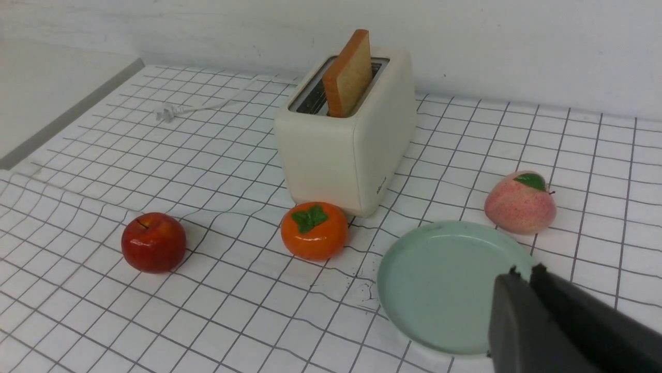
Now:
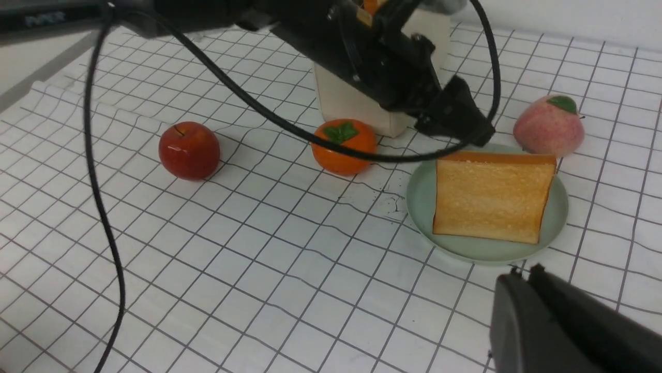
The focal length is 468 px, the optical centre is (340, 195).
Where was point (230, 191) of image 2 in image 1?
[197, 284]
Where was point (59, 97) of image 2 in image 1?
[24, 186]
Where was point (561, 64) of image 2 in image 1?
[529, 133]
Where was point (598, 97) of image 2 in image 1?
[568, 166]
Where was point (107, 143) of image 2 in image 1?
[71, 234]
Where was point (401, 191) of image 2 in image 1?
[375, 276]
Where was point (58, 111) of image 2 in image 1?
[22, 200]
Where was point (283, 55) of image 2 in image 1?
[254, 133]
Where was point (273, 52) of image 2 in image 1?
[244, 130]
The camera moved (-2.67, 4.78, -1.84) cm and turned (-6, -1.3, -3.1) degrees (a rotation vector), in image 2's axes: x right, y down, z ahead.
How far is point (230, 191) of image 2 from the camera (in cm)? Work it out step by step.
In image 1: (197, 284)
Lens distortion: small
With the camera's turn undone = (197, 284) rotated by (6, 1.3, 3.1) degrees = (207, 226)
Parallax in y = 226 - 191 = 35 px
Pixels from centre = 226 - 195 = 31 px
Depth = (focal length · move down - pixels from centre · move ahead) / parallax = (468 · 4.78 - 31 · (-1.84)) / 35 = (2237.04 - (-57.04)) / 35 = 2294.08 / 35 = 65.5 cm
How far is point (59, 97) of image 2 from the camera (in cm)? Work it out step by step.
In image 1: (24, 186)
Lens distortion: small
With the camera's turn undone = (24, 186) rotated by (6, 1.3, 3.1) degrees = (39, 120)
Parallax in y = 120 - 97 = 23 px
Pixels from centre = 120 - 195 = -75 px
Depth = (focal length · move down - pixels from centre · move ahead) / parallax = (468 · 4.78 - (-75) · (-1.84)) / 23 = (2237.04 - 138) / 23 = 2099.04 / 23 = 91.3 cm
